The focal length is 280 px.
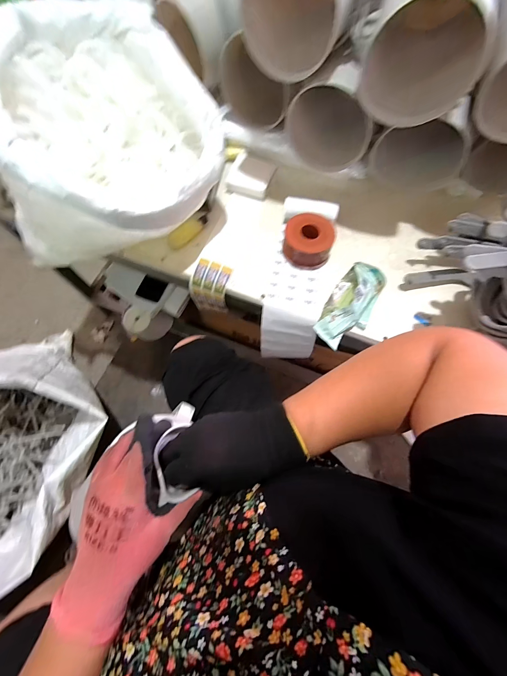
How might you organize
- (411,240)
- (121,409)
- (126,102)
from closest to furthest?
(126,102)
(411,240)
(121,409)

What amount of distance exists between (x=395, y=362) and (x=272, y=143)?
59.2 centimetres

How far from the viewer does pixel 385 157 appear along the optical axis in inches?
24.30

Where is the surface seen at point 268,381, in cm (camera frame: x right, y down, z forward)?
(5.2, 15.0, 94.7)

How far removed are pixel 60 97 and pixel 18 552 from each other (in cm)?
100.3

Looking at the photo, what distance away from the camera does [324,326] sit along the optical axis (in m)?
0.480

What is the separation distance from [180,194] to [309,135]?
0.356 meters

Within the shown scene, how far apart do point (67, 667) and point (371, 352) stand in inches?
14.61

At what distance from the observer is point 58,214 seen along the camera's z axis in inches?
18.48

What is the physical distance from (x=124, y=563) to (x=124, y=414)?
71.9 centimetres

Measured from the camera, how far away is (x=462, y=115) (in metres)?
0.456

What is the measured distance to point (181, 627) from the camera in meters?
0.192

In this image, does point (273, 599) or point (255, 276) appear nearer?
point (273, 599)

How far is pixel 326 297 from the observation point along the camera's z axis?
53.3 cm

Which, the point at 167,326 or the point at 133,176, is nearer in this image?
the point at 133,176

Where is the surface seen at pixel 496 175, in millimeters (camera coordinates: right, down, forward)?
(577, -386, 653)

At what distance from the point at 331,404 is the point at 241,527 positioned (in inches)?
5.21

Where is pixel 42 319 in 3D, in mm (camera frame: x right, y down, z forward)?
(-880, -76, 1148)

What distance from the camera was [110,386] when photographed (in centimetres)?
93.9

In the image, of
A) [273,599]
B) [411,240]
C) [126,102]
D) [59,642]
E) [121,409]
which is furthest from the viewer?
[121,409]

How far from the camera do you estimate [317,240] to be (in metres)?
0.534

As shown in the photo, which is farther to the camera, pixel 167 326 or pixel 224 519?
pixel 167 326

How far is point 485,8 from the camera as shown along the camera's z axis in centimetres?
35.0
